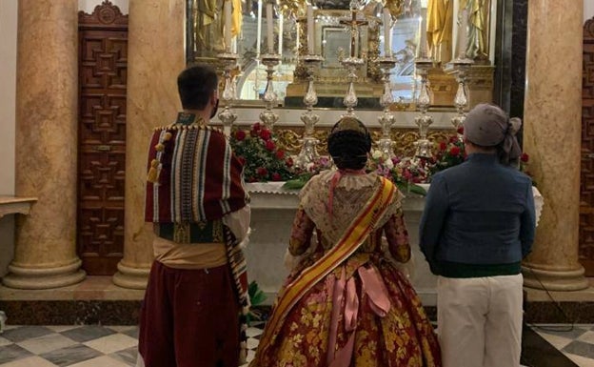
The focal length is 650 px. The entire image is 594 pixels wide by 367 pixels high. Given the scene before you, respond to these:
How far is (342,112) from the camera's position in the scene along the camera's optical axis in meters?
6.92

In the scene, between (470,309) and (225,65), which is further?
(225,65)

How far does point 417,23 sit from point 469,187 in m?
5.12

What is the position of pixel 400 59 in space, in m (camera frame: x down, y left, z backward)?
(-1.44, -1.21, -7.58)

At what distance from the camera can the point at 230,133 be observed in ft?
18.7

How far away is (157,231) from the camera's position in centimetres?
307

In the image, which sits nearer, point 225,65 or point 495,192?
point 495,192

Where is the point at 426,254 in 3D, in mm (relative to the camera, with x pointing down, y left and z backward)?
(334, -616, -3078)

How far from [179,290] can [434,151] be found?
151 inches

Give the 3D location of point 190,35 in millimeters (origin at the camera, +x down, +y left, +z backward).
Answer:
(-1593, 1146, -7012)

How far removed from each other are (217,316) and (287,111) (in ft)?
13.4

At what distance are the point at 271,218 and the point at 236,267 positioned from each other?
2.58 m

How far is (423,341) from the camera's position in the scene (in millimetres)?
2990

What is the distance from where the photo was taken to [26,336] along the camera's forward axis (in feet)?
16.9

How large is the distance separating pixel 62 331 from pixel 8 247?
44.9 inches

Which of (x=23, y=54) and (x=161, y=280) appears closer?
(x=161, y=280)

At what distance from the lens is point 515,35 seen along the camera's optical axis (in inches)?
267

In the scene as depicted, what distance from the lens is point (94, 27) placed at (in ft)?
20.6

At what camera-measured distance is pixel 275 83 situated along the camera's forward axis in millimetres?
7430

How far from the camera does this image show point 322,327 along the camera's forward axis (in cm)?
291

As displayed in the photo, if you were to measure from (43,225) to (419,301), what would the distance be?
3.86 metres
